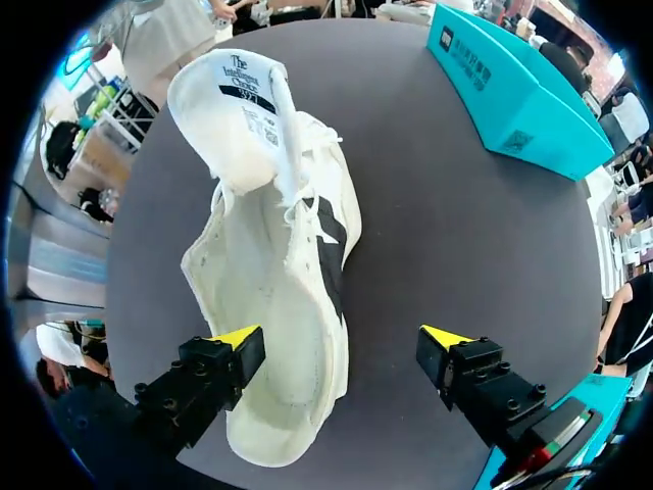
How much further away from here is point (446, 264) than point (242, 172)?
a) 8.7 cm
b) 5.3 cm
c) 14.3 cm
a
Distance of point (390, 90) relative to point (383, 433)?
a) 13.0 cm
b) 44.9 cm
c) 83.4 cm
d) 24.2 cm
b
How far would I have to move to get from point (430, 193) to point (242, 172) in a straight line?
a) 18.9 cm
b) 40.6 cm
c) 27.7 cm
d) 12.8 cm
a
